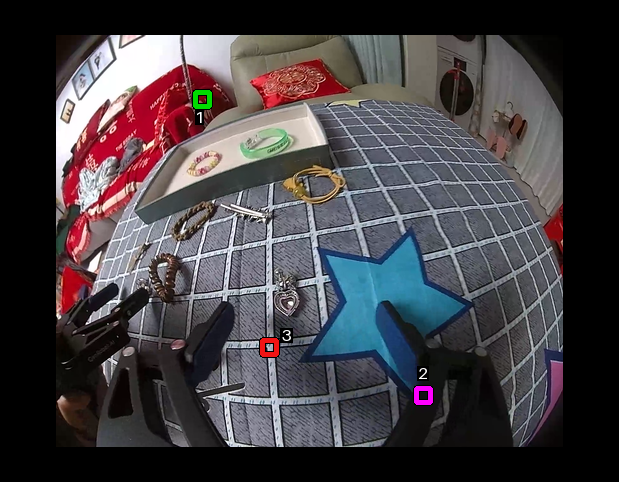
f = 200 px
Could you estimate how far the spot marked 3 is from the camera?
about 0.124 metres
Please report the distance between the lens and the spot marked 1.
about 0.797 metres
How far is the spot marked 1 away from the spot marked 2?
about 1.398 metres
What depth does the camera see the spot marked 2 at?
about 0.041 metres
